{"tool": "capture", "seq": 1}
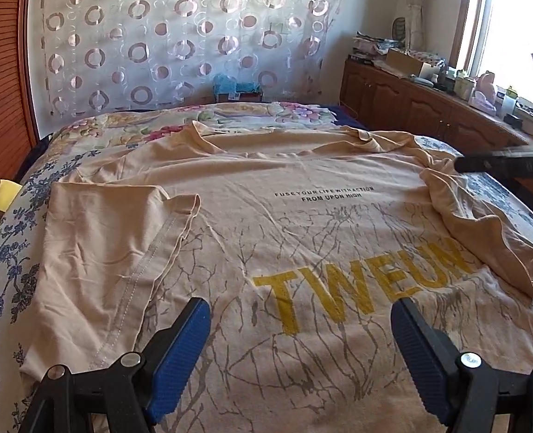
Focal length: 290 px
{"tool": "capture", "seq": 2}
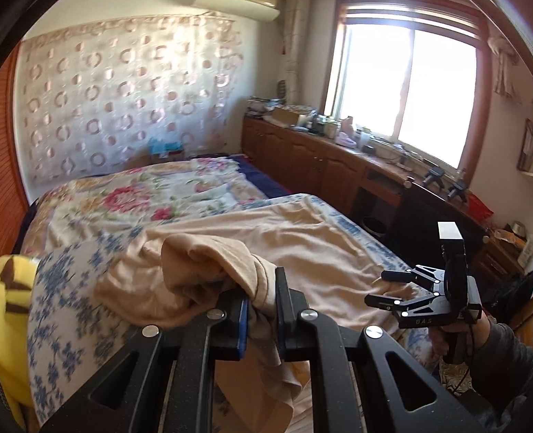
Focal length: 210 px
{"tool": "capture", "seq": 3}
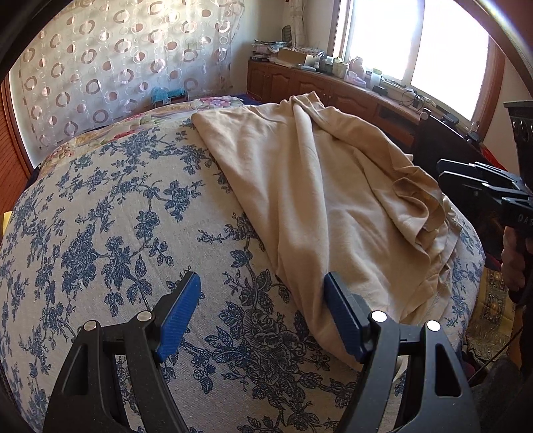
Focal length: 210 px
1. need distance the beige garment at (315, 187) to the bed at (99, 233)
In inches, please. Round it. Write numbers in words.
eight inches
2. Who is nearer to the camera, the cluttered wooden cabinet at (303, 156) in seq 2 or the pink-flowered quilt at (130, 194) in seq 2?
the pink-flowered quilt
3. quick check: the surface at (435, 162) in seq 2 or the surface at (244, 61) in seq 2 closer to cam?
the surface at (435, 162) in seq 2
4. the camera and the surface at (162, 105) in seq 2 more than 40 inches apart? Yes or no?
yes
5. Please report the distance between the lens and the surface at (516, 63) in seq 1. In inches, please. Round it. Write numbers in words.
forty-two inches
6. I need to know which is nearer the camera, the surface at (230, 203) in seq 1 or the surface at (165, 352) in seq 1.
the surface at (165, 352) in seq 1
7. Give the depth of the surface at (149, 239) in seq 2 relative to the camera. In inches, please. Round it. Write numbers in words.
twelve inches
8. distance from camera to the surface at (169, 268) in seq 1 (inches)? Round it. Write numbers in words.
seven inches
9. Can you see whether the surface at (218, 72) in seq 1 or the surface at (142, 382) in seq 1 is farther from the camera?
the surface at (218, 72) in seq 1
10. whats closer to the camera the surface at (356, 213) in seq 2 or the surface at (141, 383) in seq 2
the surface at (141, 383) in seq 2
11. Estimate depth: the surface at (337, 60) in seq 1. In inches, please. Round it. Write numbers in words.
seventy-eight inches
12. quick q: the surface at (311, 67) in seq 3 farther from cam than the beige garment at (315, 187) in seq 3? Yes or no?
yes
